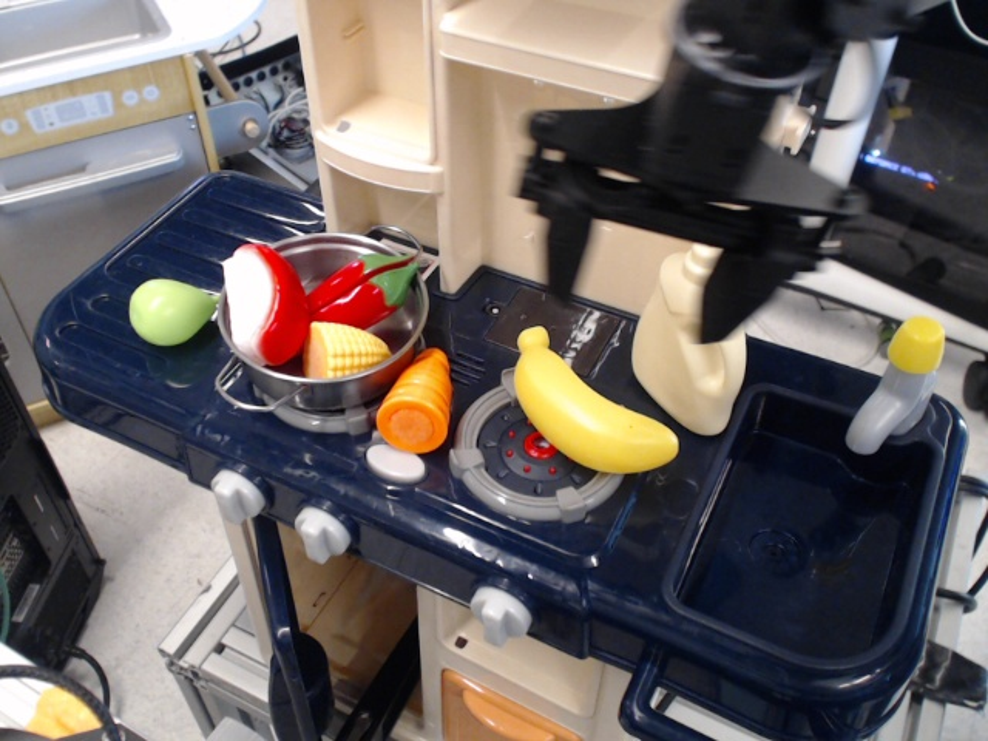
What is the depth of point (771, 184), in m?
0.28
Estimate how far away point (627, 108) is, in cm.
29.0
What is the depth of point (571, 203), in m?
0.28
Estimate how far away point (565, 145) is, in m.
0.28
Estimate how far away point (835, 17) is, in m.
0.22
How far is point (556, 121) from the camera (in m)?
0.28
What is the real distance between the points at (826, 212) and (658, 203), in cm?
5.0
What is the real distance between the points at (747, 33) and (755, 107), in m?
0.02
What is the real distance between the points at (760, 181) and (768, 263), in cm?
2.5
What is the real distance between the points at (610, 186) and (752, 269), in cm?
5.1
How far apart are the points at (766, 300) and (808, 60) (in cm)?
8.3
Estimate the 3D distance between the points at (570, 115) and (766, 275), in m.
0.08
